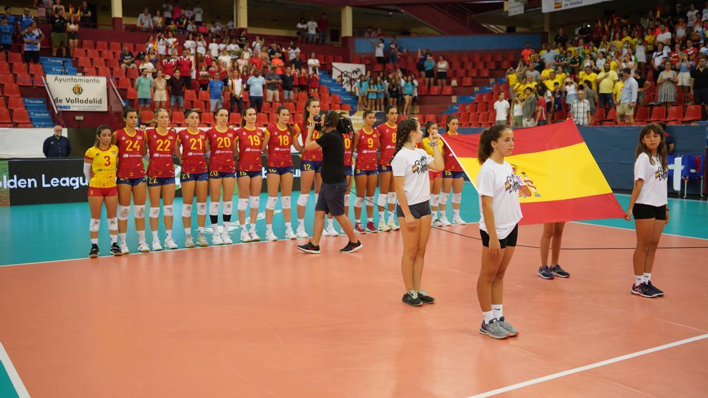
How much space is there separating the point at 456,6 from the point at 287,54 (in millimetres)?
10908

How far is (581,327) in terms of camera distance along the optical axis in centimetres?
610

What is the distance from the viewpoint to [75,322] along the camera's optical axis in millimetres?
6266

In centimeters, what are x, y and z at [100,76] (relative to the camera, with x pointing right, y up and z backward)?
(-883, 428, -2200)

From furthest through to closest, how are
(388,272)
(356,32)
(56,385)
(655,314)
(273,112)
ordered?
(356,32) → (273,112) → (388,272) → (655,314) → (56,385)

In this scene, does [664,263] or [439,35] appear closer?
[664,263]

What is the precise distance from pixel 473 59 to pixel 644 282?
25025mm

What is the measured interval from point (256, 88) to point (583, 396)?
19.9m

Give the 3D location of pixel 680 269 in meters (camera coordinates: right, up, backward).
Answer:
(4.40, -0.95, -8.51)

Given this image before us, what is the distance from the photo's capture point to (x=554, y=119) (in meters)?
22.2

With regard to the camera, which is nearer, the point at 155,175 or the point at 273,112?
the point at 155,175

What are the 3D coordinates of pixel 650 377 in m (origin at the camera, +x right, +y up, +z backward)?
(2.26, -1.37, -4.82)

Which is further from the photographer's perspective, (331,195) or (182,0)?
(182,0)

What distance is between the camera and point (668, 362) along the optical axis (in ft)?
16.9

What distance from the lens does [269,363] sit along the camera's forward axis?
16.9ft

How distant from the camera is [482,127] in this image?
24.4 m

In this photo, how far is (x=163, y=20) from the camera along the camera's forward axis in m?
28.1

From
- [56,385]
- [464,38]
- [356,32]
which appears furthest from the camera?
[356,32]

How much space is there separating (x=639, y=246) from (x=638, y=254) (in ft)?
0.29

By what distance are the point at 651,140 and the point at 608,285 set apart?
186 centimetres

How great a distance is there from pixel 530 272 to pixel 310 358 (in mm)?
4234

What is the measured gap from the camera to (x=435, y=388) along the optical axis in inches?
182

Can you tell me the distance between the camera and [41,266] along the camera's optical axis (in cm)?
889
